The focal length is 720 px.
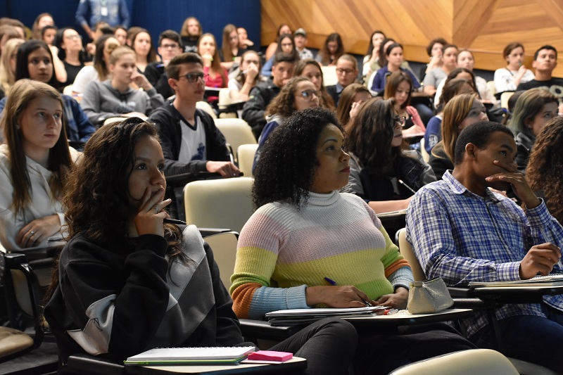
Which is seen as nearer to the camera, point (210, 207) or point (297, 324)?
point (297, 324)

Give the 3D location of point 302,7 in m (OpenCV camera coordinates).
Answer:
(0.32, -2.74, 10.99)

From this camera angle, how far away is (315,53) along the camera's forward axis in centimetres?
1097

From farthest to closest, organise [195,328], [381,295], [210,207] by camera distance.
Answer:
1. [210,207]
2. [381,295]
3. [195,328]

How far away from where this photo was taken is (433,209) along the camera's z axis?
2406mm

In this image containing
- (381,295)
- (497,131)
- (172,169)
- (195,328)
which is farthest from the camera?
(172,169)

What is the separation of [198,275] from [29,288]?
95cm

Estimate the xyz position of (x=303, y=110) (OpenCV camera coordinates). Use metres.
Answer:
(0.07, -0.24, 2.28)

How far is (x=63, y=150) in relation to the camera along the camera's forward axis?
2973mm

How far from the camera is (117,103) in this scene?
17.3ft

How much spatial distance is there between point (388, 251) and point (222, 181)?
101 cm

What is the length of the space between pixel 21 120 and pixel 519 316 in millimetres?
1995

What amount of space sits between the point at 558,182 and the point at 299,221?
4.83 feet

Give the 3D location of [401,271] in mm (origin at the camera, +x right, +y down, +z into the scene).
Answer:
(370, 261, 2232)

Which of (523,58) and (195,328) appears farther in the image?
(523,58)

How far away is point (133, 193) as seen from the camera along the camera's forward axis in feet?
5.66

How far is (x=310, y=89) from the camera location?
4391mm

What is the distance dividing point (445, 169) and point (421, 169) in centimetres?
51

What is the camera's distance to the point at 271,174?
220 centimetres

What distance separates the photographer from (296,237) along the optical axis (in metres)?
2.07

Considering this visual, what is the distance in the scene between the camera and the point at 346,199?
7.45ft

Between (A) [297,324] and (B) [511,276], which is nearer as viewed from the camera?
(A) [297,324]

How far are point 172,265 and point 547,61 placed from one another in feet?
21.4
